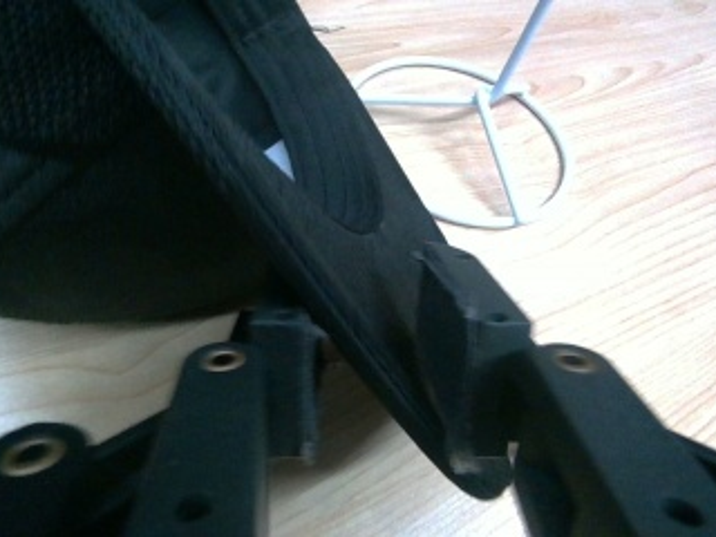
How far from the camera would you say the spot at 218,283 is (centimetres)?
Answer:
16.1cm
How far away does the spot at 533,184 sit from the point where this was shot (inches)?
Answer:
10.7in
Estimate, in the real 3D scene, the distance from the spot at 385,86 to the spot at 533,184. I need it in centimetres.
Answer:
10.3cm
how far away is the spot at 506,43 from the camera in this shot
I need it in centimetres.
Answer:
34.8cm
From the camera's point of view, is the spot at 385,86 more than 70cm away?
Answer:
No
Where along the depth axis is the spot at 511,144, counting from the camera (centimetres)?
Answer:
28.6cm
